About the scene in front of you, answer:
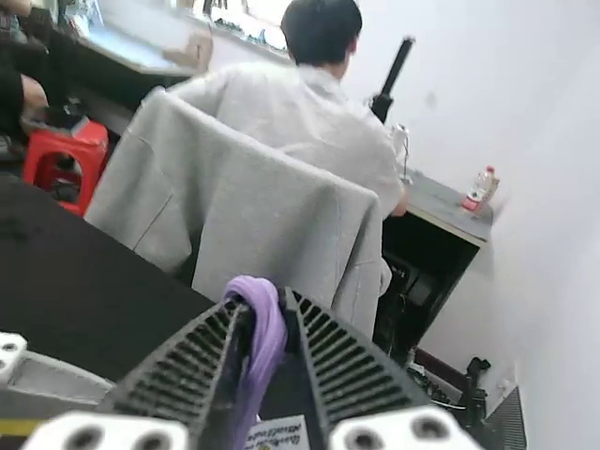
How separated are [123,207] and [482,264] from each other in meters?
1.762

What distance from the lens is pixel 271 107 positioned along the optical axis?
940 mm

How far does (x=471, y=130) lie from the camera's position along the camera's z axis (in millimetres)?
2042

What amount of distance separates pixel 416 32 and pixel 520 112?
609 mm

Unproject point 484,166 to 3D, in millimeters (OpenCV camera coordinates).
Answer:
(930, -264, 2073)

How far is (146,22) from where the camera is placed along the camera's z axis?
2850mm

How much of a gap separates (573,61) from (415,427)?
7.350 feet

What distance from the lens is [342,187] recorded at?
27.76 inches

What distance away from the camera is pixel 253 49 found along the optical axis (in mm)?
2622

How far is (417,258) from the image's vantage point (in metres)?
2.083

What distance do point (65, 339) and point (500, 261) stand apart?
200.0 cm

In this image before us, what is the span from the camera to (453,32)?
195.7 centimetres

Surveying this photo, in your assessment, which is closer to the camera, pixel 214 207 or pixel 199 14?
pixel 214 207

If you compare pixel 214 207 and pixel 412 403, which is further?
pixel 214 207

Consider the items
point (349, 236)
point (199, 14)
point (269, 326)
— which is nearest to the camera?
point (269, 326)

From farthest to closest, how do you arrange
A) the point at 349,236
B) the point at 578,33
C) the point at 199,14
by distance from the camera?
the point at 199,14, the point at 578,33, the point at 349,236

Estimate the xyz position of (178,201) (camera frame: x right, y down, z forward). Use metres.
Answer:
(-0.213, -0.036, 0.783)

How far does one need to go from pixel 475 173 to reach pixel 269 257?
1674mm

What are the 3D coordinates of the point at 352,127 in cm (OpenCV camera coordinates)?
(12.9, -20.3, 92.0)

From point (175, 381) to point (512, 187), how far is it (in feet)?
7.557

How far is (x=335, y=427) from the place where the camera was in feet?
0.260

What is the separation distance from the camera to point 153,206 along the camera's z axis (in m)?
0.795
